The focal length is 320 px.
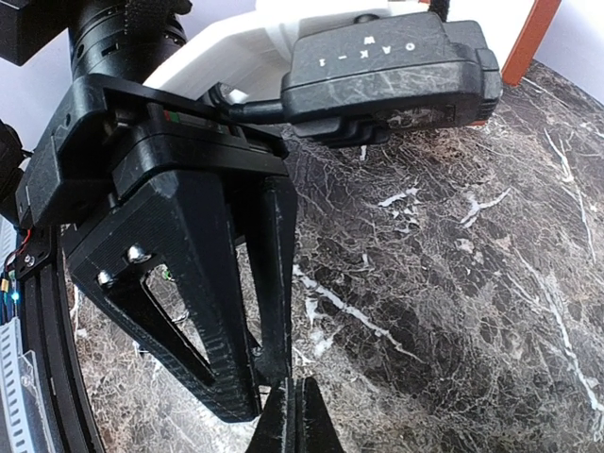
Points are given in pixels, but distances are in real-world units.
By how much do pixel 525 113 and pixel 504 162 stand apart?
0.343 feet

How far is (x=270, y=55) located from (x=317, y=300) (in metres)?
0.179

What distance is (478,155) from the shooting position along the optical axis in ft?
0.910

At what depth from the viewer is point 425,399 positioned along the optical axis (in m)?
0.178

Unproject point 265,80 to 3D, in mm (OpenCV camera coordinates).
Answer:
(-9, -48, 99)

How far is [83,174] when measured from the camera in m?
0.071

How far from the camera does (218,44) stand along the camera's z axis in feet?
0.246

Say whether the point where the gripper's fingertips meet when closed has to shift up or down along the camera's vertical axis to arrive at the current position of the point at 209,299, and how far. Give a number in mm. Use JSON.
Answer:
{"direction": "up", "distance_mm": 33}

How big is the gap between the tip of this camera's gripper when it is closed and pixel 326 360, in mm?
120

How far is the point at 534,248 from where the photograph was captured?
21.6 cm

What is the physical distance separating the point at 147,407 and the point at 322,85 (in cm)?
24.3

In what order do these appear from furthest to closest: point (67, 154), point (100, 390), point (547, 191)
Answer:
point (547, 191) → point (100, 390) → point (67, 154)

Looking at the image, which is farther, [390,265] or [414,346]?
[390,265]

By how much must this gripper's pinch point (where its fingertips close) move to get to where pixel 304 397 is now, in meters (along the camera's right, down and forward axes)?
(0.003, -0.006, -0.014)

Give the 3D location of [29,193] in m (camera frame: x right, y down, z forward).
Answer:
(-0.080, -0.010, 0.075)

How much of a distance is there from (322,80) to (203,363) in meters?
0.093

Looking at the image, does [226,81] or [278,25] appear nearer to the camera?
[278,25]

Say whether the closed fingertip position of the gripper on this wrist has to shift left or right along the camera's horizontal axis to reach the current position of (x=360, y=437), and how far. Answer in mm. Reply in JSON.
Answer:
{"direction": "right", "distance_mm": 43}

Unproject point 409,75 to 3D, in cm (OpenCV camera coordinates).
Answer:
(2.4, -3.2, 6.0)

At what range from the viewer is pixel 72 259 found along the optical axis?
9.1 cm

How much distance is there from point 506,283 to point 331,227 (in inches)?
5.82

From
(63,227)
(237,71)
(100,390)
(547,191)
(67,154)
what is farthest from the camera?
(63,227)

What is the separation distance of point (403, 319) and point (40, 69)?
60.9 cm

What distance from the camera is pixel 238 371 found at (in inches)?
3.45

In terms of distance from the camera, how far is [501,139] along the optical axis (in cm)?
28.4

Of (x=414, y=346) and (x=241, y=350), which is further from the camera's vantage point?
(x=414, y=346)

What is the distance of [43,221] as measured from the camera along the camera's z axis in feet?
0.248
